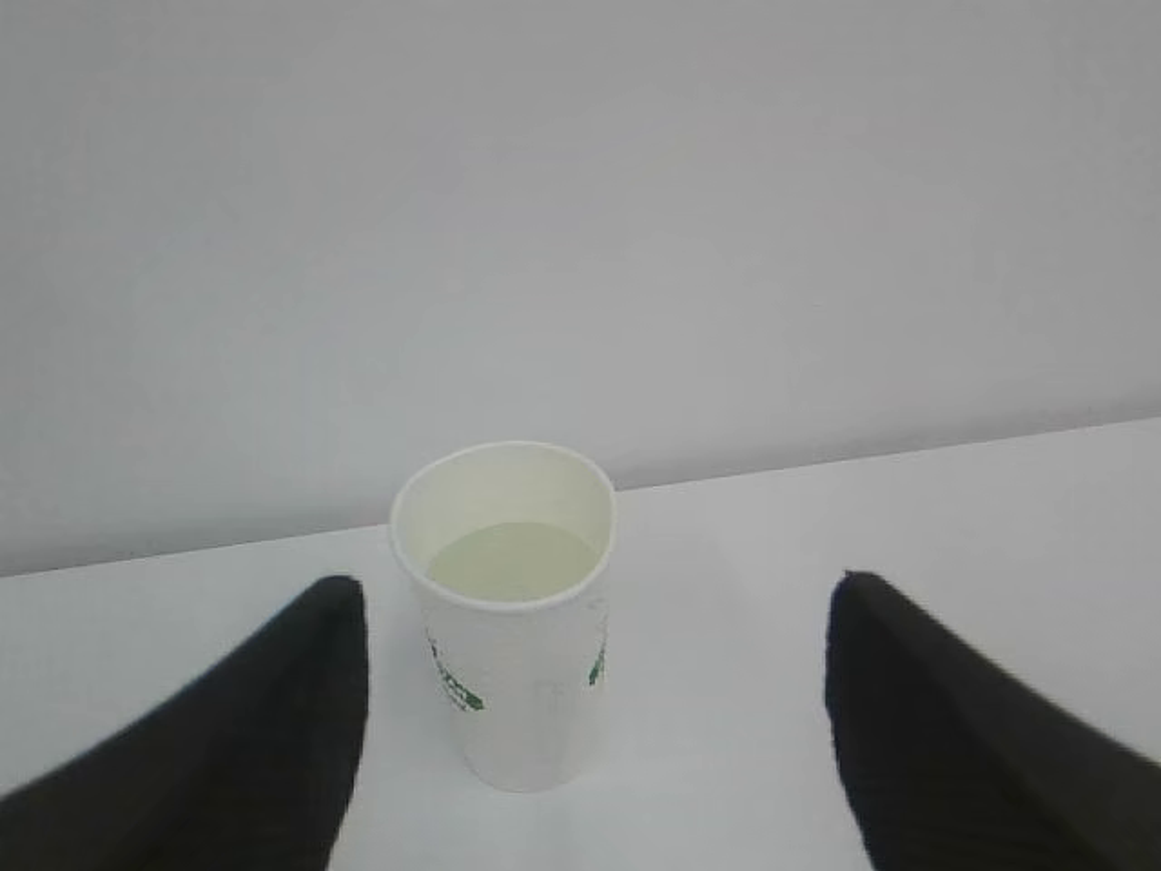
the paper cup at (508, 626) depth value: 28 centimetres
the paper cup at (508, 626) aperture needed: 6 centimetres
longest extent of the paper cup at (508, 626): 13 centimetres
